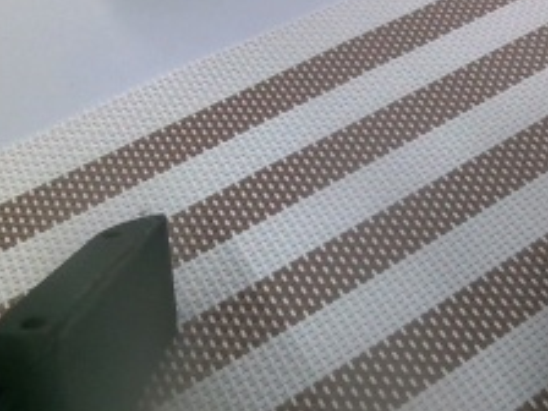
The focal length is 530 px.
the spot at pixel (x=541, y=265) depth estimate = 4.0 in
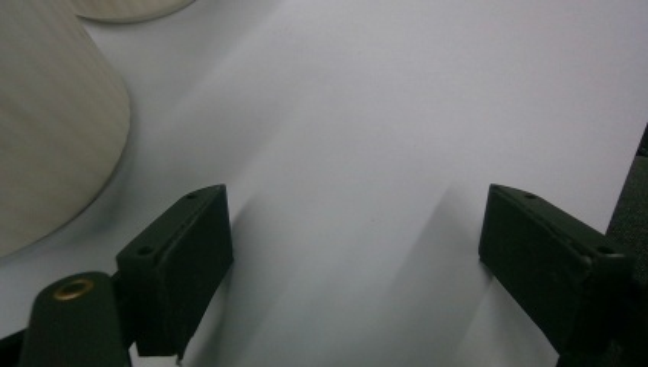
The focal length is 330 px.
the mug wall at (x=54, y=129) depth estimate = 3.2 in
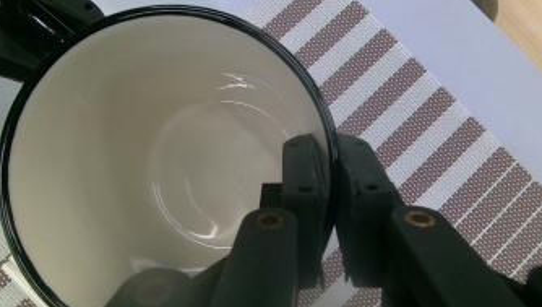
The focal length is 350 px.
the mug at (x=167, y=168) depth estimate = 6.4 in
